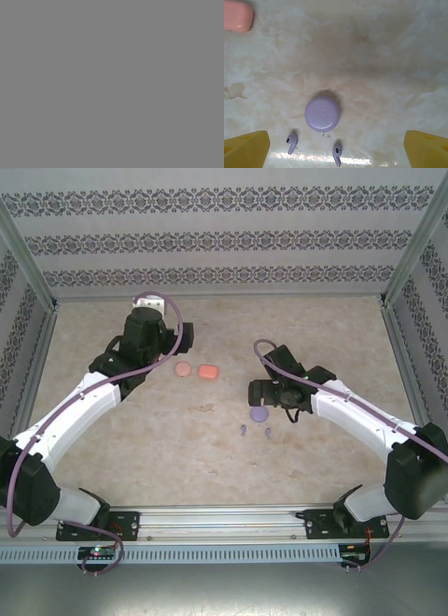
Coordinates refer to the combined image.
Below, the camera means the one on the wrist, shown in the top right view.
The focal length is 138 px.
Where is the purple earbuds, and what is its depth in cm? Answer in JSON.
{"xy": [291, 141], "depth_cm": 19.5}
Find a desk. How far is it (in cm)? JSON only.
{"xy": [392, 70], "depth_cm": 19.5}
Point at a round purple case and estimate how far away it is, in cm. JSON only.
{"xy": [322, 114], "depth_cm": 18.4}
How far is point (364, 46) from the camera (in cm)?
19.9
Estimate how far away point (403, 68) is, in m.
0.193
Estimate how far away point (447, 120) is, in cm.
18.6
